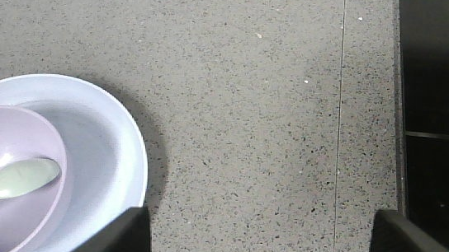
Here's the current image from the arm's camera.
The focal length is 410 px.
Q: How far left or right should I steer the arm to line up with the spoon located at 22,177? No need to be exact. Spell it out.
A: Left: one hundred ninety-six millimetres.
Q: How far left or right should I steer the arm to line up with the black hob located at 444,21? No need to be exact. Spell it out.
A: Right: two hundred two millimetres.
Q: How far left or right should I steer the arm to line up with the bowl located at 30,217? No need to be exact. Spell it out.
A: Left: one hundred ninety-six millimetres.
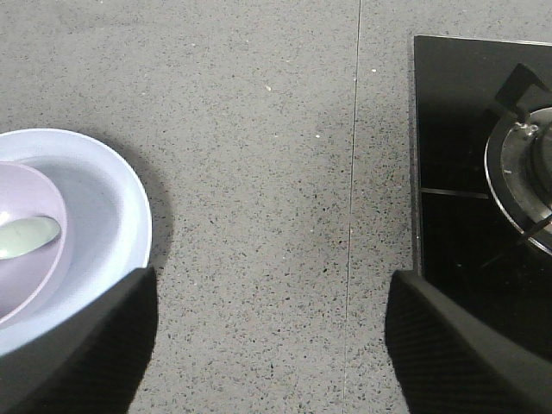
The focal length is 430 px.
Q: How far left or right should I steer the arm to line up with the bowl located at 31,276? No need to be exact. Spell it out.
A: Left: one hundred ninety-six millimetres.
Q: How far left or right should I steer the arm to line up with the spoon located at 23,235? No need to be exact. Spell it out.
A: Left: one hundred ninety-six millimetres.
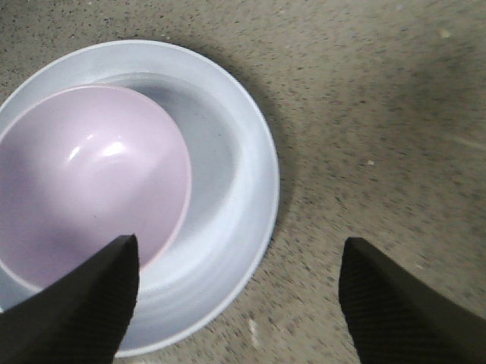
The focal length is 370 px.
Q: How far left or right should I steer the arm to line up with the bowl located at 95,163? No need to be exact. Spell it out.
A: Left: one hundred eleven millimetres.
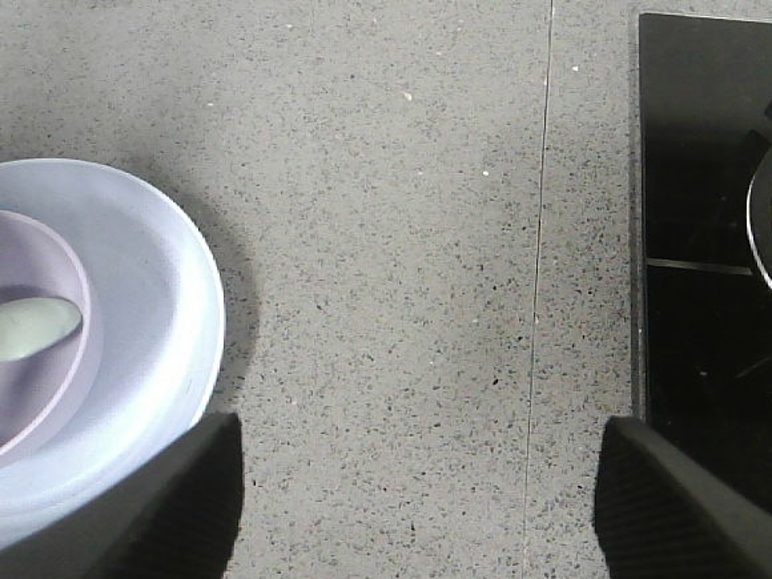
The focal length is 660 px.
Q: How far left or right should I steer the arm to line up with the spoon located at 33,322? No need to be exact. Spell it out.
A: Left: one hundred ninety-seven millimetres.
